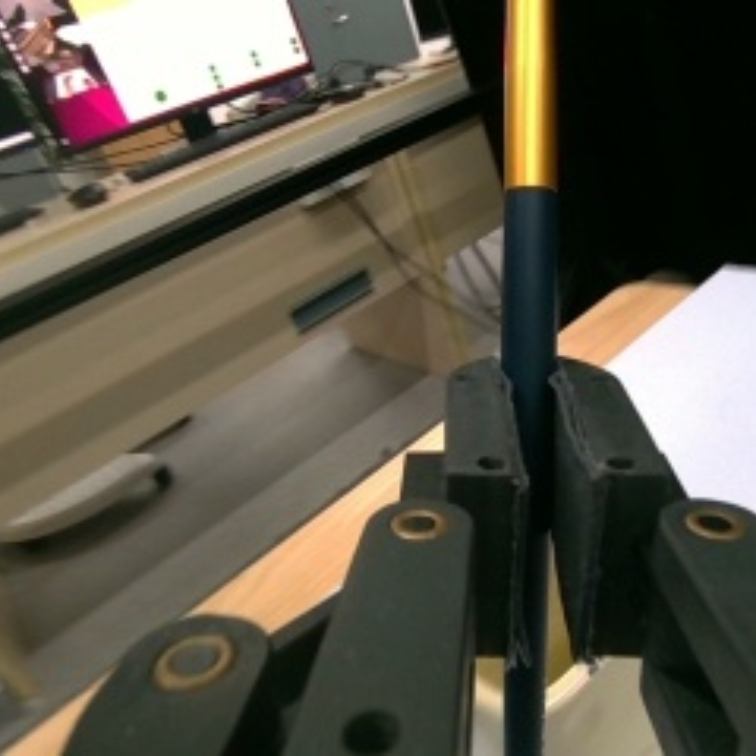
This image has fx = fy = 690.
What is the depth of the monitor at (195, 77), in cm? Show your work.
Actual size ≈ 55.7 cm
Endpoints: (23, 77), (294, 77)
Apparent size = 294 - 23 = 271 px
Depth = focal length × actual size / apparent size = 690 × 55.7 / 271 = 141.8 cm
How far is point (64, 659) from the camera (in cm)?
135.7
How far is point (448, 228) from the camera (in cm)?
163.8
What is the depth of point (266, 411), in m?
2.018
